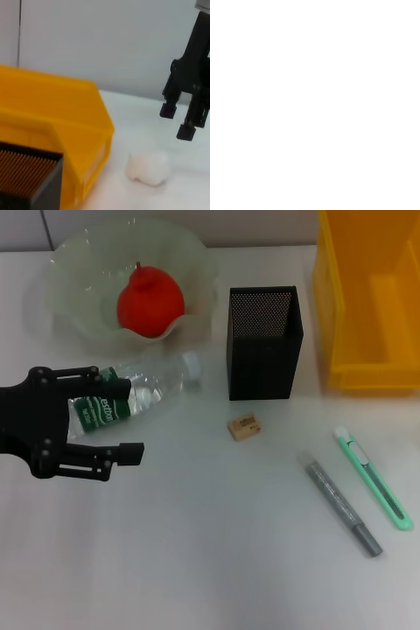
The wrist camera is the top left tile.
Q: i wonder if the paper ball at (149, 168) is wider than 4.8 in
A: No.
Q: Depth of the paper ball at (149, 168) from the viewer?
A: 529 mm.
